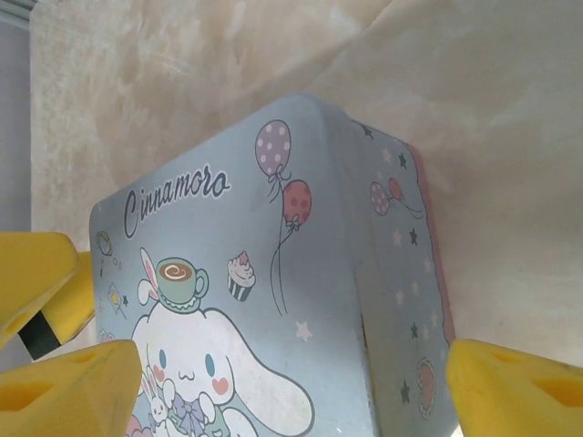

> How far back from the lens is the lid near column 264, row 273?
11 cm
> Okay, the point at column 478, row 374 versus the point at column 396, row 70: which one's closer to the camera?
the point at column 478, row 374
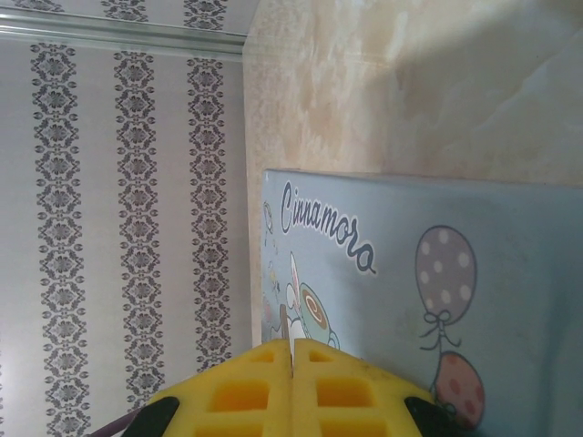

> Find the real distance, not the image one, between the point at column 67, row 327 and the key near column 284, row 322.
65 cm
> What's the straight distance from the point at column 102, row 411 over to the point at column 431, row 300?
79 cm
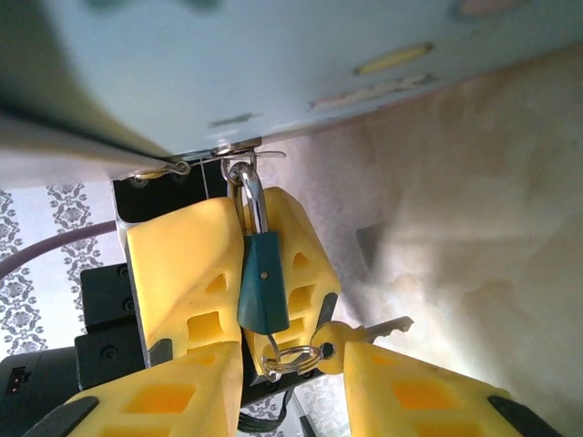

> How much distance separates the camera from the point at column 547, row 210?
6 cm
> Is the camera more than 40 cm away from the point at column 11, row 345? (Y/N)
Y
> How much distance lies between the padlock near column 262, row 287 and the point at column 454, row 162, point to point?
5 cm
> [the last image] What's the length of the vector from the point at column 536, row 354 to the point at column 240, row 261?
6 cm
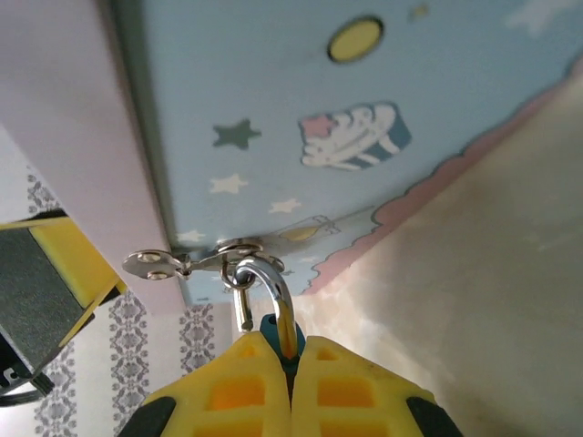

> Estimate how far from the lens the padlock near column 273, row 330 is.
9 cm
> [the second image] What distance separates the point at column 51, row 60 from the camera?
64 cm
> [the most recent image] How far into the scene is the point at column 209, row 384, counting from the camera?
7 cm
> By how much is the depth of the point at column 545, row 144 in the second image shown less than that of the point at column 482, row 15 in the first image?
2 cm
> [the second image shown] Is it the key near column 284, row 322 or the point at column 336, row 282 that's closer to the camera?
the point at column 336, row 282
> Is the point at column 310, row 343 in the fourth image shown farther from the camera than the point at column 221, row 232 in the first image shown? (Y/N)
N
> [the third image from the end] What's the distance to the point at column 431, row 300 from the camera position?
7 cm
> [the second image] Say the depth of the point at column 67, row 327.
65 cm
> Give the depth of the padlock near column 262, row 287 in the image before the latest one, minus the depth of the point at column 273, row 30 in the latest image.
4 cm
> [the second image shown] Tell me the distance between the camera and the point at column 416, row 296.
7 cm
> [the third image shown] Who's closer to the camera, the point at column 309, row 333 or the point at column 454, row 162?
the point at column 454, row 162
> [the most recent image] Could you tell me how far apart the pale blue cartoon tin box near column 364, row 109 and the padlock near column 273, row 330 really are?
6 cm
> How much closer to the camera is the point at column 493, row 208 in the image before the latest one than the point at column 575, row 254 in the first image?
5 cm
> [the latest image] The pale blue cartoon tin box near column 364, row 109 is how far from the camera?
5 cm
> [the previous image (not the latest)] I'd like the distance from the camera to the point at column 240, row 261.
8 cm
